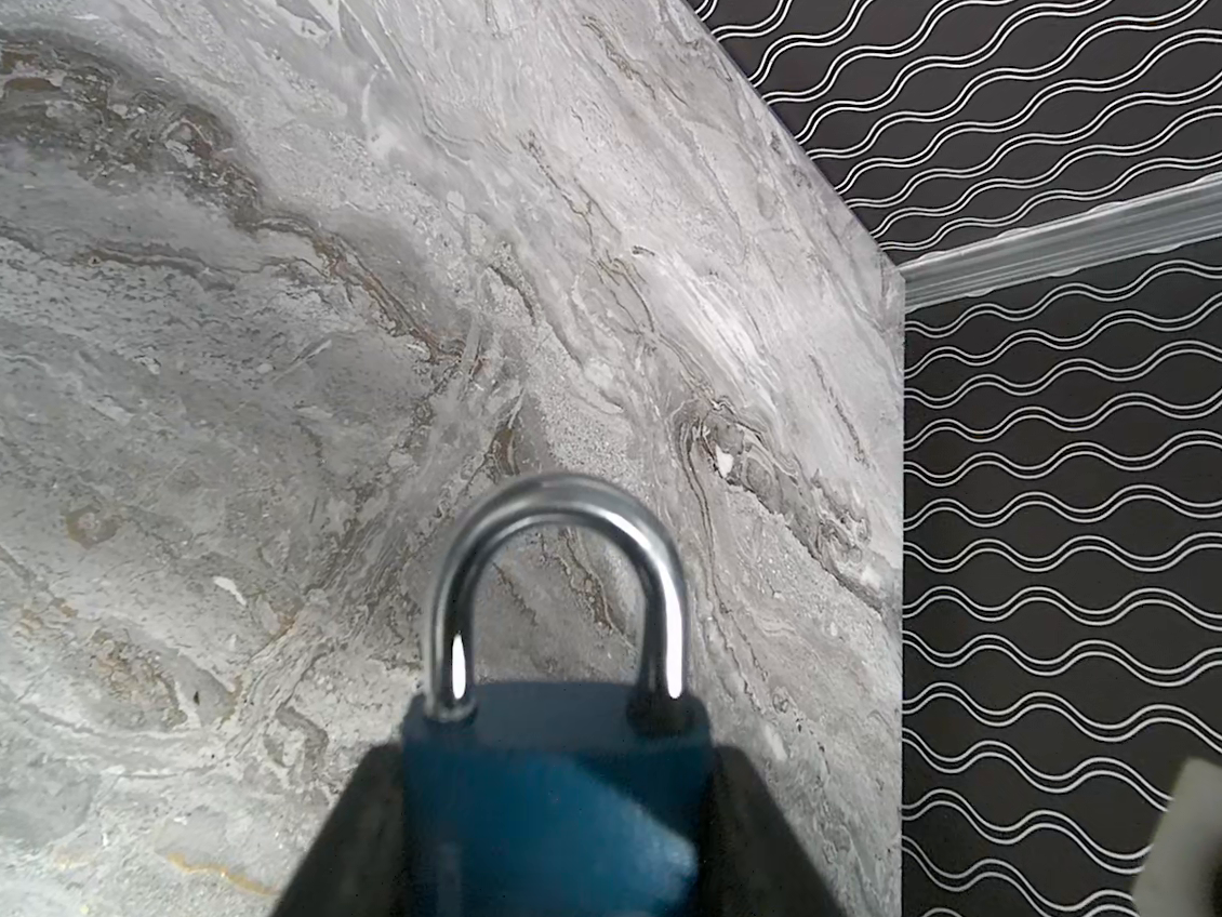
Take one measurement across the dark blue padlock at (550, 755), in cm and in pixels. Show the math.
Actual size ~ 3.5 cm
Edges: (403, 761), (711, 749)
Size in pixels = sqrt((711 - 403)**2 + (761 - 749)**2) = 308 px
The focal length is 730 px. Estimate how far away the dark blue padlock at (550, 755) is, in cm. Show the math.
Depth = focal length * actual size / size in pixels = 730 * 3.5 / 308 = 8.3 cm
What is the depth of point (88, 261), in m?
0.250
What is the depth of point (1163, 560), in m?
0.580
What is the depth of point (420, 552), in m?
0.323
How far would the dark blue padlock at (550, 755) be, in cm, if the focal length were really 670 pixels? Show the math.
Depth = focal length * actual size / size in pixels = 670 * 3.5 / 308 = 7.6 cm
